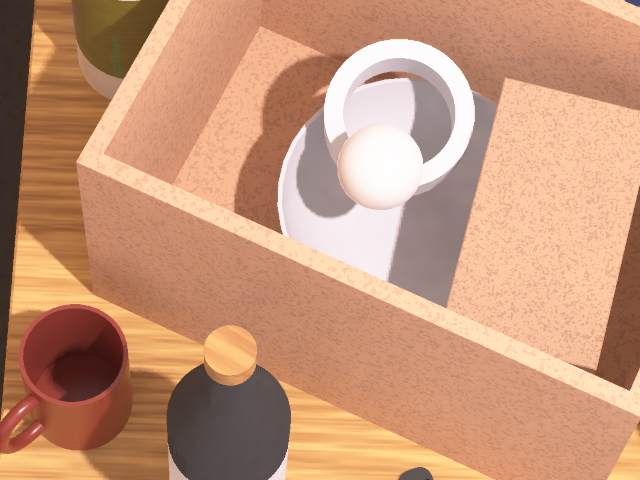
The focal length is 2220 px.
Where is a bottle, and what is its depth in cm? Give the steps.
Position in the image: (228, 415)
Opposite edges: (168, 402), (288, 402)
Span in pixels = 288 - 168 = 120 px
Physical span ≈ 7.3 cm
Distance from the camera = focal length × physical span / span in pixels = 2220 × 7.3 / 120 = 135.1 cm
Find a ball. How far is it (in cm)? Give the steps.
Position in the image: (380, 167)
Opposite edges: (337, 167), (422, 167)
Span in pixels = 422 - 337 = 85 px
Physical span ≈ 5.5 cm
Distance from the camera = focal length × physical span / span in pixels = 2220 × 5.5 / 85 = 143.6 cm
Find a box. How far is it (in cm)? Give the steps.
Position in the image: (550, 221)
Opposite edges: (520, 341), (581, 96)
Span in pixels = √((581 - 520)² + (341 - 96)²) = 252 px
Physical span ≈ 17.2 cm
Distance from the camera = focal length × physical span / span in pixels = 2220 × 17.2 / 252 = 151.5 cm
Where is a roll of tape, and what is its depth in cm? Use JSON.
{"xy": [417, 64], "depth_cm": 150.7}
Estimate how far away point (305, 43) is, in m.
1.659
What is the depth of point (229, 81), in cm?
164.6
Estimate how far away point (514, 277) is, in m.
1.419
